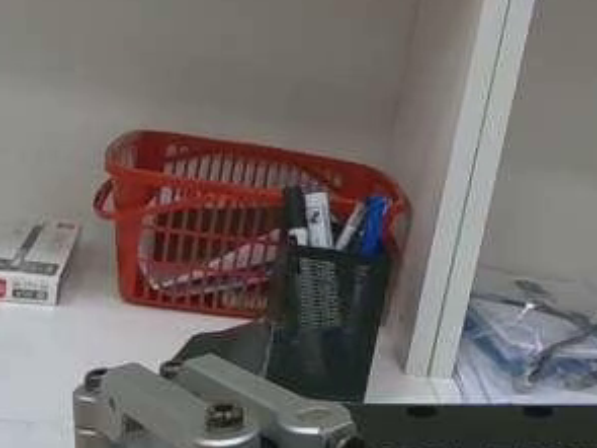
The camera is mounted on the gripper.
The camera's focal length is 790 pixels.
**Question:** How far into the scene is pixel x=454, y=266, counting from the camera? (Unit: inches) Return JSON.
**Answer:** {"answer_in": 23.7}

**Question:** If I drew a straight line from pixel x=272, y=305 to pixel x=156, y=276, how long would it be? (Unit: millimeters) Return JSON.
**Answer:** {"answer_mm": 129}

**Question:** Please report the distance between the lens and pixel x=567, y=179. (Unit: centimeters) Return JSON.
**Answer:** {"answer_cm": 84.3}

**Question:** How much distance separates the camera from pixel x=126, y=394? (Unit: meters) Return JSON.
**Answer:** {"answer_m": 0.153}

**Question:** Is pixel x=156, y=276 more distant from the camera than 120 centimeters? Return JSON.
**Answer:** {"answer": false}

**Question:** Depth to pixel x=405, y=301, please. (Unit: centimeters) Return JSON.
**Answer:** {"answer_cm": 65.6}

